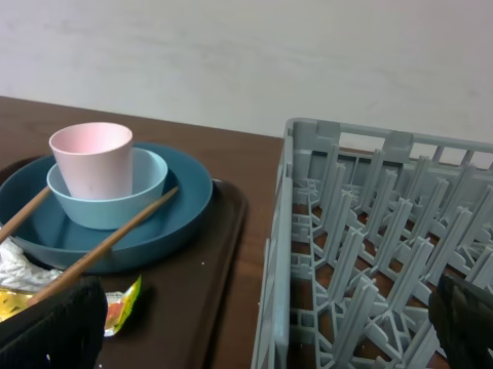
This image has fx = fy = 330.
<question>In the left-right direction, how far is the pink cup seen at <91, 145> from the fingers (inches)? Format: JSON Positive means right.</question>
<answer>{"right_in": -7.1}</answer>
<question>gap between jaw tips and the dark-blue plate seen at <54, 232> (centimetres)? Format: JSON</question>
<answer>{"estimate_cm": 31.5}</answer>
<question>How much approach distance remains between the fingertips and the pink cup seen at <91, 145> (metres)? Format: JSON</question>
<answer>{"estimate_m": 0.259}</answer>
